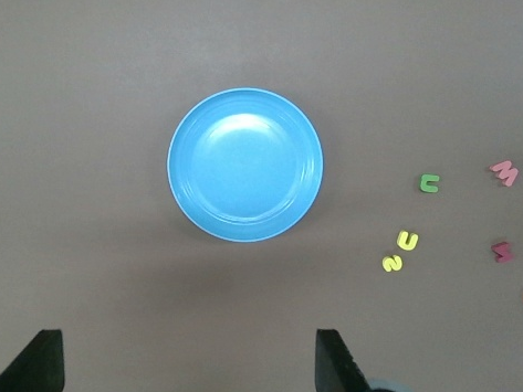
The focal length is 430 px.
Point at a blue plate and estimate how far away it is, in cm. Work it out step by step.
Pixel: (244, 155)
Opposite edges: (168, 165), (322, 165)
Size in the image = 322 - 168 = 154 px
Physical size ≈ 19.6 cm
Distance from the camera = focal length · physical size / size in the image = 430 · 19.6 / 154 = 54.7 cm
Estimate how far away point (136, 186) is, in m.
0.575
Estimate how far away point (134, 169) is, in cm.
57.3
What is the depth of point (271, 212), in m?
0.568
